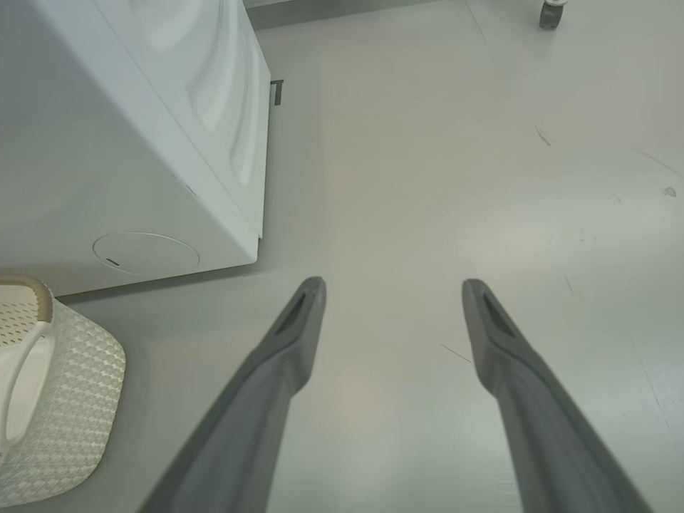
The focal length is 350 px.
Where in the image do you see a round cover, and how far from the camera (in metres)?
(145, 251), 0.434 metres

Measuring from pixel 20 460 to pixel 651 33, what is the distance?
3.801 ft

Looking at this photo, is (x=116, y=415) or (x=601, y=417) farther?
(x=116, y=415)

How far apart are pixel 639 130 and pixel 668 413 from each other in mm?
443

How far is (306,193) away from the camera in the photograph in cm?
57.2

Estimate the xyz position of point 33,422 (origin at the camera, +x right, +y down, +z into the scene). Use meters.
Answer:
(-0.278, 0.150, 0.330)

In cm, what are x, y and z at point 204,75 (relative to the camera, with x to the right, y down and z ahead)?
(-15.8, -20.7, 41.2)

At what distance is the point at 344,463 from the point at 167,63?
43.7cm

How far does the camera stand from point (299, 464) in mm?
382

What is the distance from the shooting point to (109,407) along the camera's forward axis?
1.406ft

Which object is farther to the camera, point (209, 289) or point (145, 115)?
point (209, 289)

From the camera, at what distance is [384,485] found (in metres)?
0.355

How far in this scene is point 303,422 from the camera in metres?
0.403

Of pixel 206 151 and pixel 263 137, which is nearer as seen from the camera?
pixel 206 151

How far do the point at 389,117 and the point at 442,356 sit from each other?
43.4cm

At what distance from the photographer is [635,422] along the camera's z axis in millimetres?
334

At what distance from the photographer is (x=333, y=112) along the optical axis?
26.02 inches

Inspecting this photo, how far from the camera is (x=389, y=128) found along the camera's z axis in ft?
2.011
